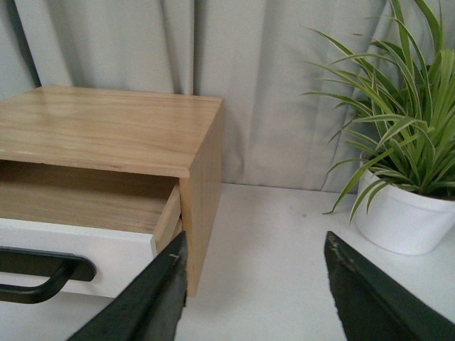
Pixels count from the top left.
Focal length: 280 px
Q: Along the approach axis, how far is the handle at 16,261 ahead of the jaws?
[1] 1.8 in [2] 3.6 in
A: 2
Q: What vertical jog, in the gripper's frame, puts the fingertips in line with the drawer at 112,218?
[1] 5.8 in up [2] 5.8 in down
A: 2
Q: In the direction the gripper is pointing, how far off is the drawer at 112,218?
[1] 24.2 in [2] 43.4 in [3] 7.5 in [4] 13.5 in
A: 3
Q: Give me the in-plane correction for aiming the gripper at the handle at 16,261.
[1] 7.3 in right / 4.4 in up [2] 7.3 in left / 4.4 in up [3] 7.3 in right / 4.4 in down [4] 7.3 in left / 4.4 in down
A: 4
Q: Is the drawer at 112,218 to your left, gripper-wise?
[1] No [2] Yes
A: 2
